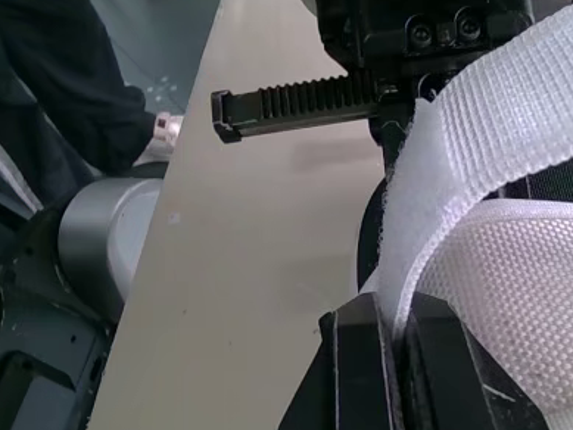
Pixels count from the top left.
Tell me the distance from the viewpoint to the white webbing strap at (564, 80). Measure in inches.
2.7 in

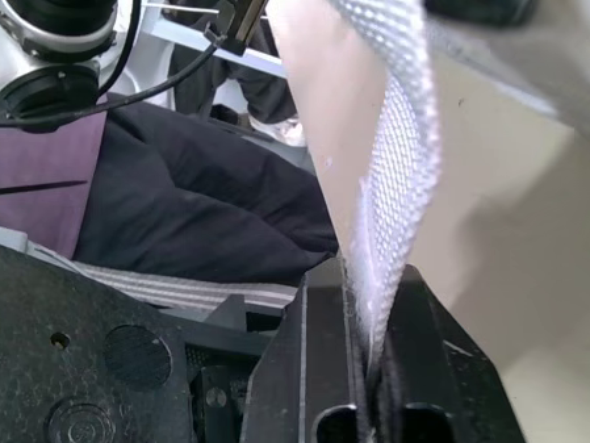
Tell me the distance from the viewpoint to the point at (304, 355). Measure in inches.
2.6 in

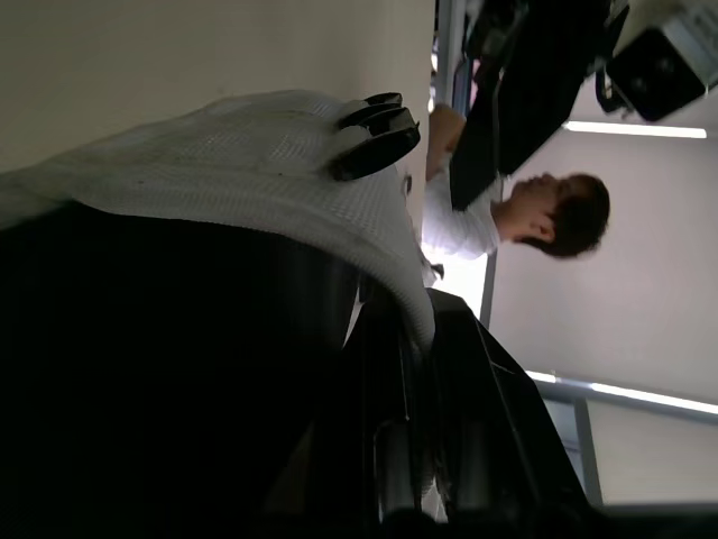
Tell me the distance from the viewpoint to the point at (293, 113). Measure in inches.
4.1 in

